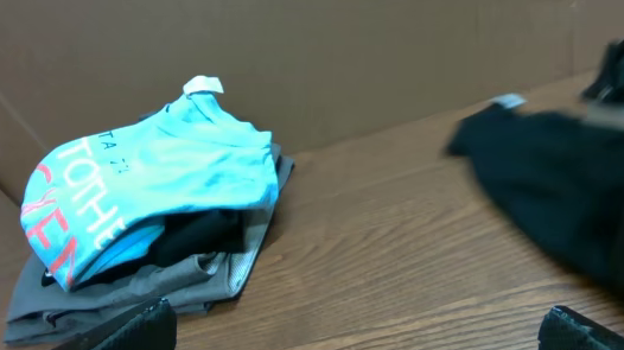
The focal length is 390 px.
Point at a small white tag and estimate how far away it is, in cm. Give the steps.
Location: (205, 83)
Edges: (185, 85), (219, 83)
Size in pixels = √((219 - 185)² + (85 - 83)²) = 34 px
True size ≈ 3.9 cm
Distance = focal length × true size / size in pixels = 390 × 3.9 / 34 = 44.7 cm
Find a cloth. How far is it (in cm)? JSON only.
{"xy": [184, 163], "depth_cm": 38.7}
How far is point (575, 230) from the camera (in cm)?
32.1
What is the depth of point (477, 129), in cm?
51.8
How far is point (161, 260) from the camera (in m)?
0.35
